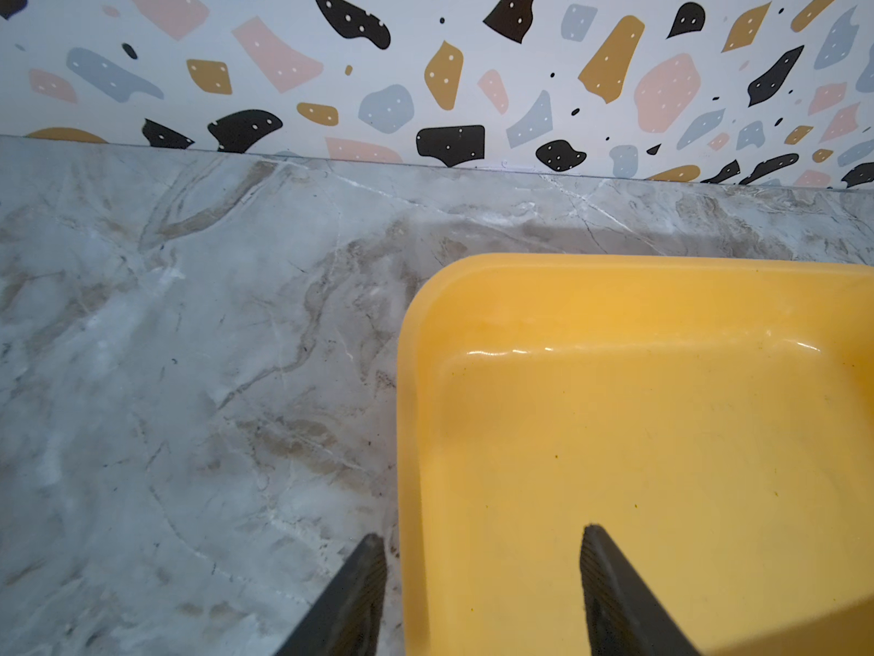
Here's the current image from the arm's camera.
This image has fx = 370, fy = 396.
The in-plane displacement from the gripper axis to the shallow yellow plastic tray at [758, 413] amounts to 186 mm to the right and 61 mm down.
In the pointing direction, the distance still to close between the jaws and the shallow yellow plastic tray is 134 mm.
